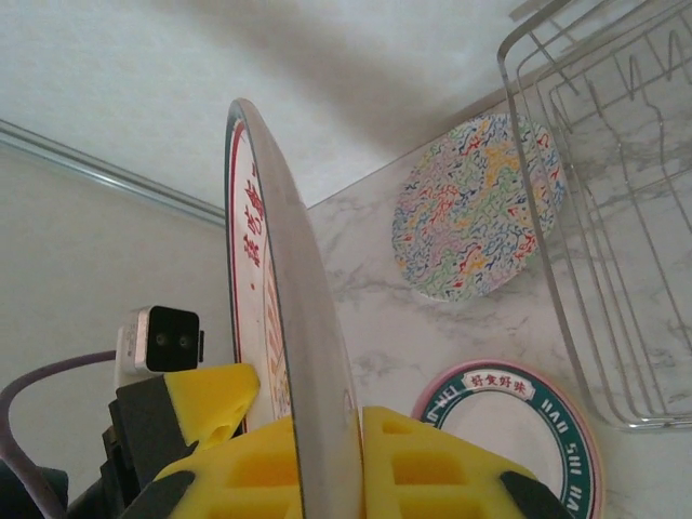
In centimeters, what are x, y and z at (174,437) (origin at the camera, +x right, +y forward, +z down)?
(-7.3, 18.0, 7.4)

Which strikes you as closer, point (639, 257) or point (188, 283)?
point (639, 257)

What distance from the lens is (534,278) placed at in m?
0.47

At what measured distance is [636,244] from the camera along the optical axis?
0.40 metres

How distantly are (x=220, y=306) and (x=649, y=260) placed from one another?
2.539 ft

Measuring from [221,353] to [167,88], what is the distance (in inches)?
20.75

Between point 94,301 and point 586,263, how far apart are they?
2.553 feet

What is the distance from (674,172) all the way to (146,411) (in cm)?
47.0

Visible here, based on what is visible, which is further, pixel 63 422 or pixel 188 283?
pixel 188 283

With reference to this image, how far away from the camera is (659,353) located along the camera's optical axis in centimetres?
36.2

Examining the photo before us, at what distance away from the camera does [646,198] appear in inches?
15.93

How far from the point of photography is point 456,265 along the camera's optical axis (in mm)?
536

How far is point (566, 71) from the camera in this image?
512 millimetres

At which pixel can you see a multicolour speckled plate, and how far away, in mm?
[481, 207], 533 mm

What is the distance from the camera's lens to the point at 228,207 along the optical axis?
178 millimetres

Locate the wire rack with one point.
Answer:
[604, 216]

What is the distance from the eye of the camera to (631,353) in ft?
1.23

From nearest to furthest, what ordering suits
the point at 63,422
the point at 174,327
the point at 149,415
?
the point at 149,415, the point at 174,327, the point at 63,422

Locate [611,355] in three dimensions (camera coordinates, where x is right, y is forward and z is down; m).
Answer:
(0.245, 0.389, 0.085)
